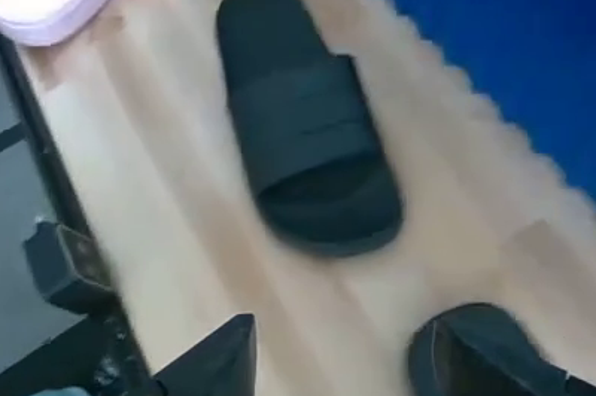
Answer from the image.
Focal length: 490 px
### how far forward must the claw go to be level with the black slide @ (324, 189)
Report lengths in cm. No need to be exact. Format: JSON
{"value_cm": 20}

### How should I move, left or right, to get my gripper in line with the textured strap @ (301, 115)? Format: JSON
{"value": "left"}

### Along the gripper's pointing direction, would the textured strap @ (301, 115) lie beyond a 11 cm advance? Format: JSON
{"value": true}

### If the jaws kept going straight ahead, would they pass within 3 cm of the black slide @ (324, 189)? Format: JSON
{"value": true}

